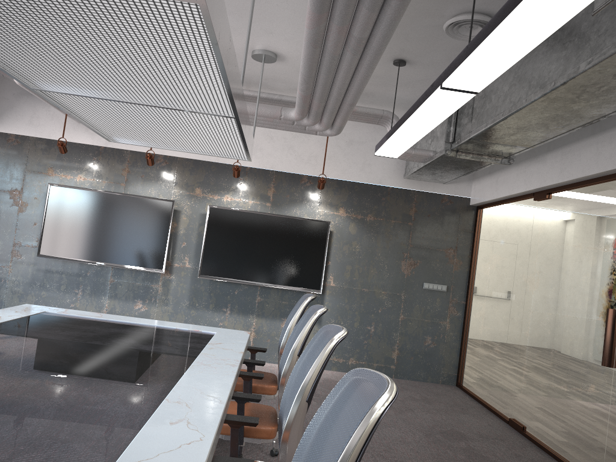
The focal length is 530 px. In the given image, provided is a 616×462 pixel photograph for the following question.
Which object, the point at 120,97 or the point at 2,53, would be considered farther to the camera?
the point at 120,97

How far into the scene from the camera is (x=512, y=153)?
16.6 feet

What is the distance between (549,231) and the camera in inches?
207

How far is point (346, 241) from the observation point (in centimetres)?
714

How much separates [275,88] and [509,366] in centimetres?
406

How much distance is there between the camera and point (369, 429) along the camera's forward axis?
46.7 inches

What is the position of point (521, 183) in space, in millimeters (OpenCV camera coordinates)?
(2303, -509, 5746)

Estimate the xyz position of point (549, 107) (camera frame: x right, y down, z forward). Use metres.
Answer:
(1.65, -0.84, 3.64)

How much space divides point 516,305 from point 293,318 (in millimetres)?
2951

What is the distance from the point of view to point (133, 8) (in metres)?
2.06

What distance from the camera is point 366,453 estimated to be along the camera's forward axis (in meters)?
4.13

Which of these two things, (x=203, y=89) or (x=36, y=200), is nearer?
(x=203, y=89)

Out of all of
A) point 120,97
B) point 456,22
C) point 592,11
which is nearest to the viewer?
point 592,11

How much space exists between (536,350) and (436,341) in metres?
2.04

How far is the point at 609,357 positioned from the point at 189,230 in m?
4.97

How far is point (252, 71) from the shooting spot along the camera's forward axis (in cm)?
573

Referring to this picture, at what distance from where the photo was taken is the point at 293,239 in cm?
698

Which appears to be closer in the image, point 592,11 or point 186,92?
point 592,11

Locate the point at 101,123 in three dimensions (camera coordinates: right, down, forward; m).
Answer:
(-1.68, -0.88, 4.35)

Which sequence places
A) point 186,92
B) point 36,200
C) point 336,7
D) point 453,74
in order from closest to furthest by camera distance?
point 453,74
point 336,7
point 186,92
point 36,200

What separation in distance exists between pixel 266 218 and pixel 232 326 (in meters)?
1.49

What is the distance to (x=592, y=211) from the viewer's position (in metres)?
4.58

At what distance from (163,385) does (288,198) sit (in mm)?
4734
